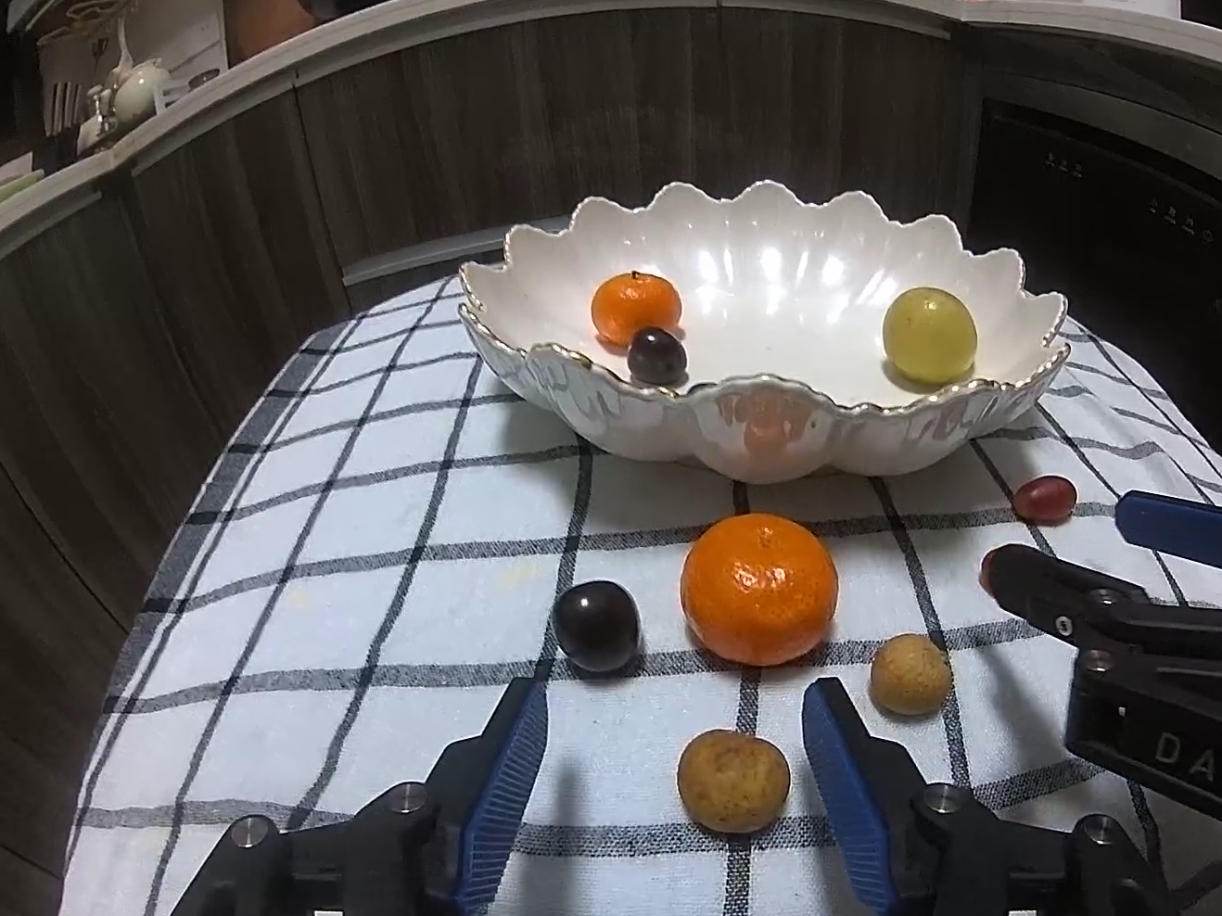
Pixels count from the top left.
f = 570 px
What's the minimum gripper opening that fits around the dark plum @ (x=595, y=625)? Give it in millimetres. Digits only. 24
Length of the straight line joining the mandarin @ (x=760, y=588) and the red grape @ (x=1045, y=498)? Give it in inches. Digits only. 5.4
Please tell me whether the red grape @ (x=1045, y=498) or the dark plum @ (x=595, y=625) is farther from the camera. red grape
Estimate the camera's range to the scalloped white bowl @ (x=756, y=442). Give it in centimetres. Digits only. 16.2
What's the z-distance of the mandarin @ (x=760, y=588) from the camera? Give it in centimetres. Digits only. 14.4
